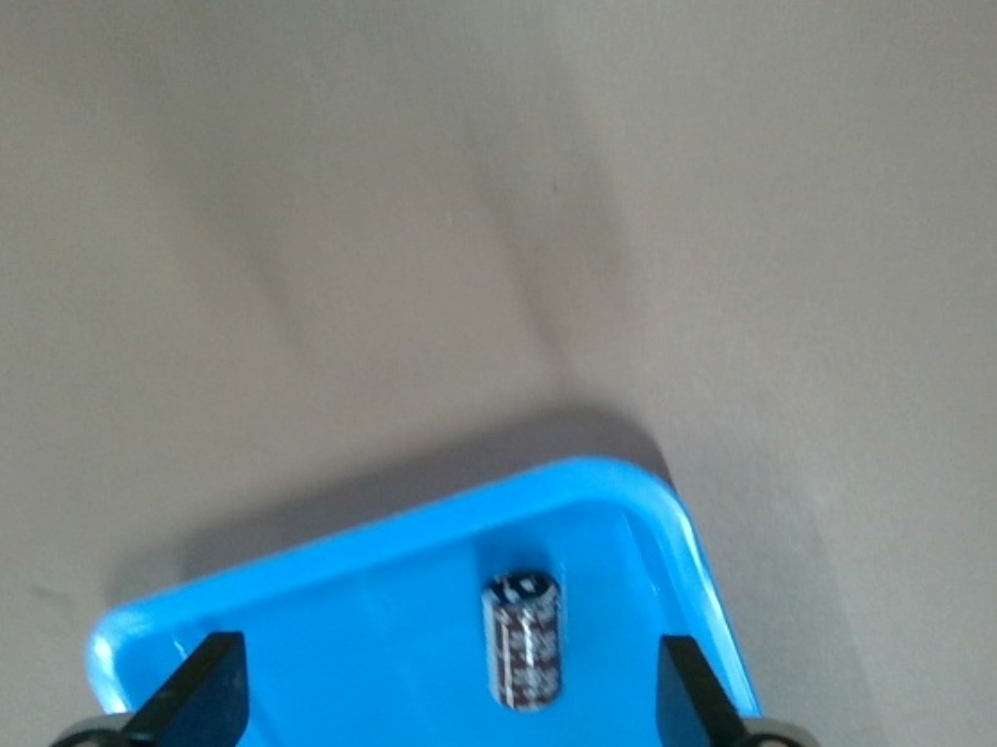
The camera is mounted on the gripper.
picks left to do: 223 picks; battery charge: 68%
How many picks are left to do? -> There are 223 picks left to do.
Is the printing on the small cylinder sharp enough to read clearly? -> No, the image is too blurry for the printing to be read clearly.
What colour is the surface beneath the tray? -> Greyish beige
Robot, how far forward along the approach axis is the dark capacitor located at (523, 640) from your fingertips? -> 9.5 cm
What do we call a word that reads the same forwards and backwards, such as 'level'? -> It is called a palindrome.
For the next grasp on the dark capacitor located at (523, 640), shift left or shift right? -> right
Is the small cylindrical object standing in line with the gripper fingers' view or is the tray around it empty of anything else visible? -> Apart from the small cylinder, no other loose object can be seen in the visible part of the tray.
